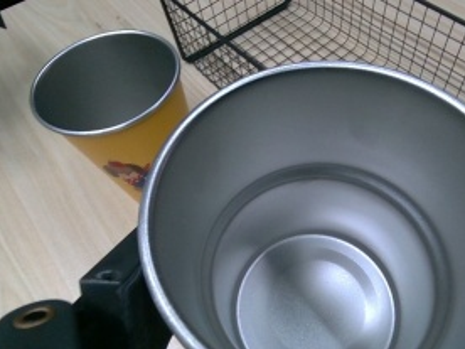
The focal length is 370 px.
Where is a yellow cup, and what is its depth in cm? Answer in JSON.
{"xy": [106, 100], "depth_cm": 25.3}
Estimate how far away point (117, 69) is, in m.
0.245
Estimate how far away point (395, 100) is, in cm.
7.8
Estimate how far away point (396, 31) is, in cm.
38.6
